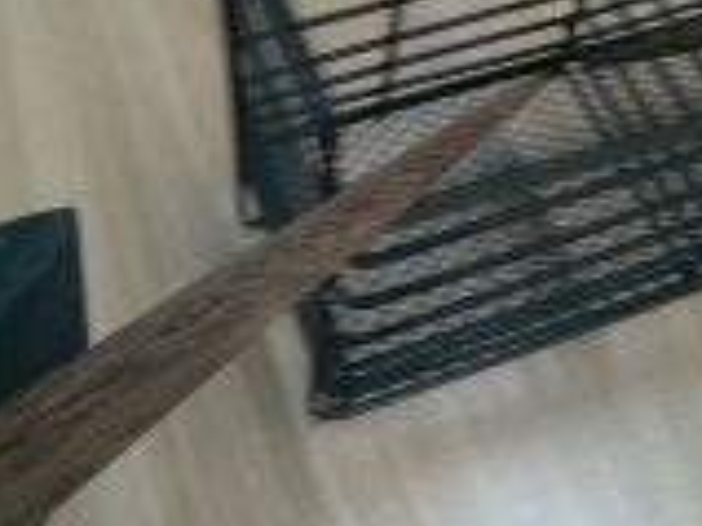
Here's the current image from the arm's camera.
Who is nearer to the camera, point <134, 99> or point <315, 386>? point <315, 386>
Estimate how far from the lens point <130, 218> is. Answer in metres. 0.291
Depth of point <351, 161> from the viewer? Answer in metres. 0.297
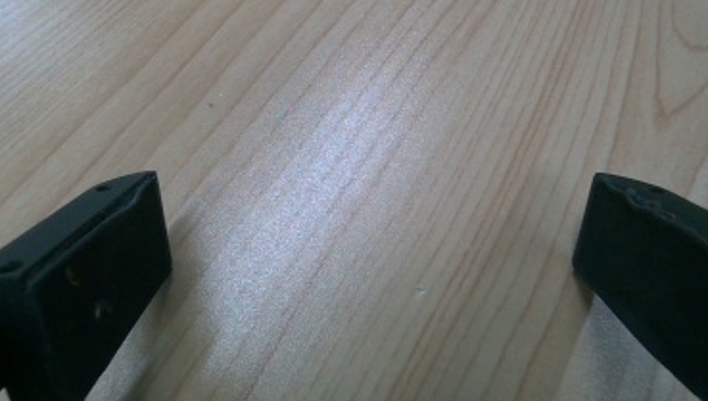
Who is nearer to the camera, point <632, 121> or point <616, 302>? point <616, 302>
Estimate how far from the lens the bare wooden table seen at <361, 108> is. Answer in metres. 0.113
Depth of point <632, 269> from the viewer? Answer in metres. 0.075
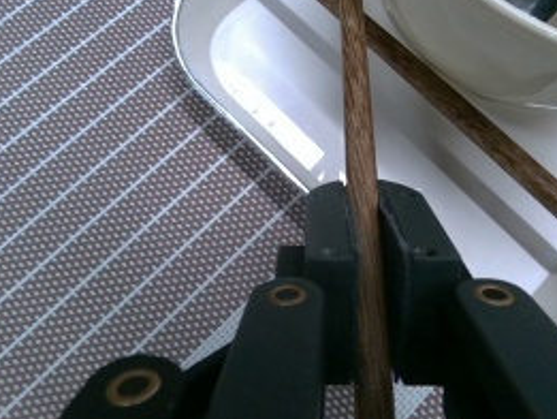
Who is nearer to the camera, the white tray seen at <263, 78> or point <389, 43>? point <389, 43>
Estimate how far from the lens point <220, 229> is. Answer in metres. 0.146
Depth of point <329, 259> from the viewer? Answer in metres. 0.077
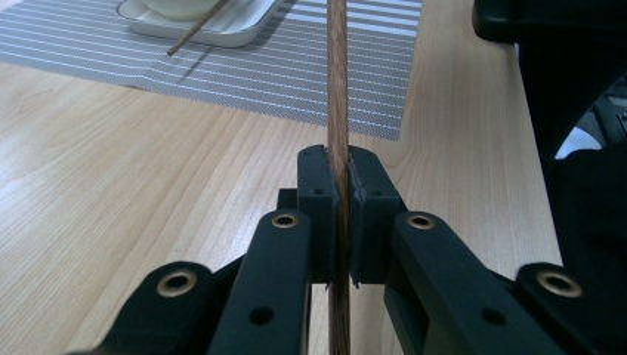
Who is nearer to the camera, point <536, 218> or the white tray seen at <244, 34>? point <536, 218>
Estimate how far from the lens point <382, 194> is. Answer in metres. 0.083
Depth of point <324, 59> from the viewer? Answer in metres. 0.291
